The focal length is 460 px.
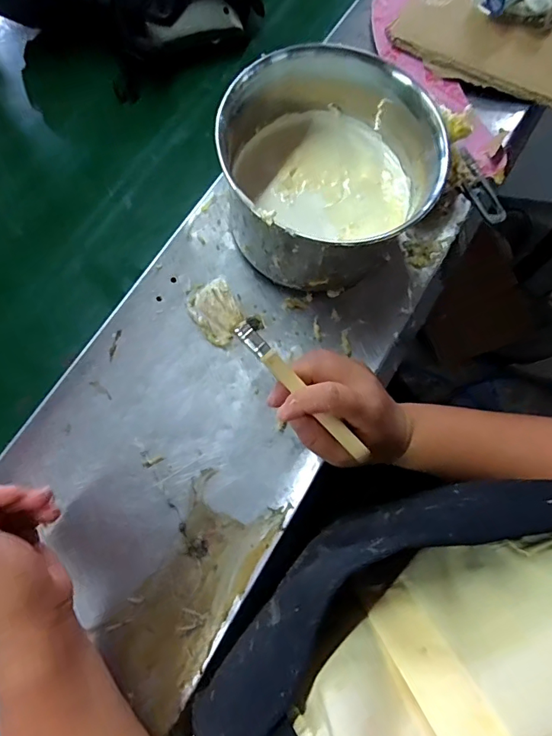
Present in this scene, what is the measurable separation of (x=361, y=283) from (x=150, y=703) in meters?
0.383

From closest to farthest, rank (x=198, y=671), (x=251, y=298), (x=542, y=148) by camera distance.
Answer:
(x=198, y=671), (x=251, y=298), (x=542, y=148)

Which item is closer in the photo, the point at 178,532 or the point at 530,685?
the point at 530,685

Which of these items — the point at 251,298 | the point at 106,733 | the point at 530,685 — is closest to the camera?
the point at 530,685

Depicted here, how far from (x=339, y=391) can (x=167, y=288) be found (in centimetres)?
20.3

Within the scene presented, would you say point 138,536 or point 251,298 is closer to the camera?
point 138,536

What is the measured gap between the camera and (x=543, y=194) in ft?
3.964

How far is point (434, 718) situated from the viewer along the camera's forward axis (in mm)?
194

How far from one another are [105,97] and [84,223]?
185 millimetres

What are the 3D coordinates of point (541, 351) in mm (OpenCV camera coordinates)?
(661, -41, 1156)

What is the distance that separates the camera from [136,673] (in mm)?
352

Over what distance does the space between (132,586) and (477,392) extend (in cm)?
103.6

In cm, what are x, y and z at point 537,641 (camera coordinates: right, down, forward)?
(11.3, 11.8, 20.0)

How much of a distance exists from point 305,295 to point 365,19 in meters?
0.345

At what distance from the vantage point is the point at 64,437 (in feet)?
1.266

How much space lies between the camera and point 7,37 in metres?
0.590

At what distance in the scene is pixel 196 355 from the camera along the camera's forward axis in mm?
418

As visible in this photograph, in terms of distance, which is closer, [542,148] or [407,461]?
[407,461]

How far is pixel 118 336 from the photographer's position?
40.7cm

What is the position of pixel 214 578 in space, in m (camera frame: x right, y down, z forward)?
(-0.049, 0.167, 0.368)

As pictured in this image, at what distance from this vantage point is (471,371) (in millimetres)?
1183

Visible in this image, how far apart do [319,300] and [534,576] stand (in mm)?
286

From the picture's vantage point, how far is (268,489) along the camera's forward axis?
15.15 inches
